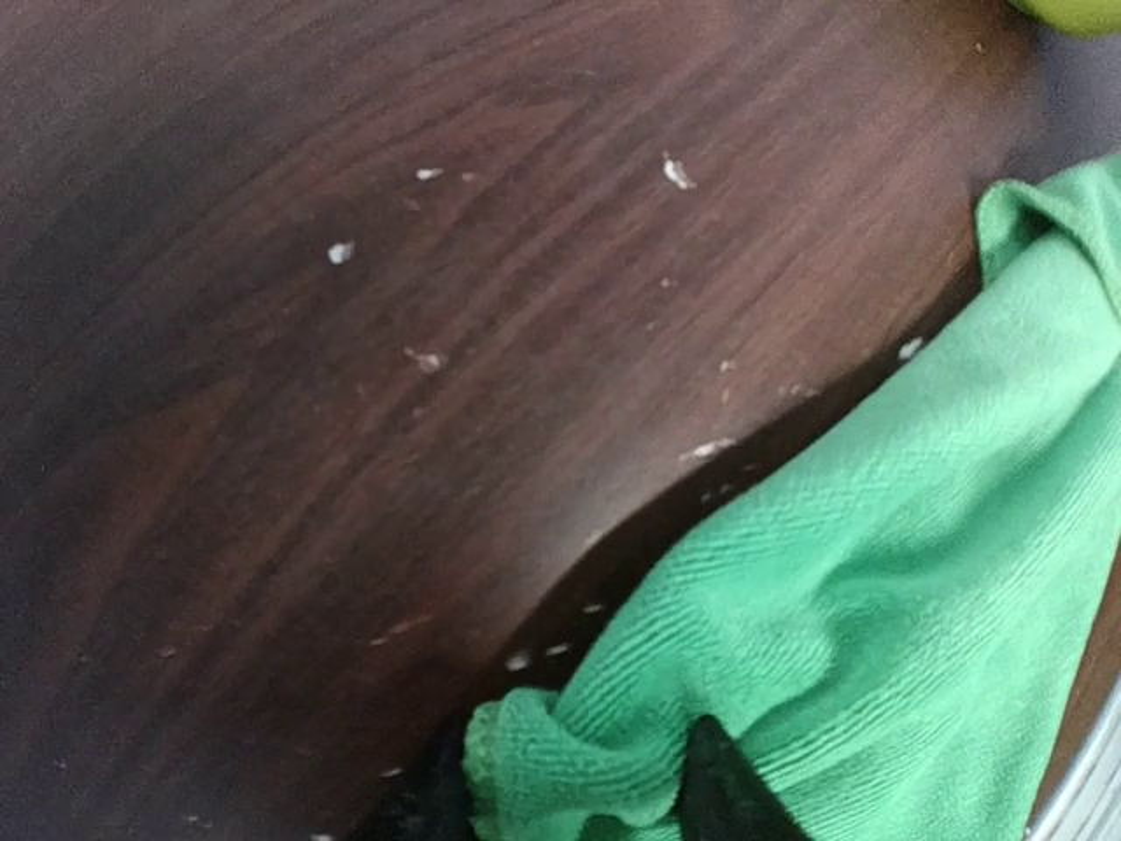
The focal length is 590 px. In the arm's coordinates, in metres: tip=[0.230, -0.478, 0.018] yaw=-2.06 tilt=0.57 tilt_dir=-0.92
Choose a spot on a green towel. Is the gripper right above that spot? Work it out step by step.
Green towel: pixel (878, 617)
Spot straight below the gripper: (581, 744)
Error right in the picture ≈ 0.051 m
Error up in the picture ≈ 0.021 m
Picture right, in the arm's axes = (cos(yaw), sin(yaw)) = (cos(-2.06), sin(-2.06)) = (-0.470, -0.883)
Picture up, in the arm's axes = (-sin(yaw), cos(yaw)) = (0.883, -0.470)
Move = error right * picture right + error up * picture up = 0.051 * (-0.470, -0.883) + 0.021 * (0.883, -0.470) = (-0.005, -0.055) m
New position = tip + move = (0.230, -0.478) + (-0.005, -0.055) = (0.225, -0.533) m
Length of the move = sqrt((-0.005)^2 + (-0.055)^2) = 0.055 m
Lined up (within 0.02 m)? 0.055 >= 0.02, so no
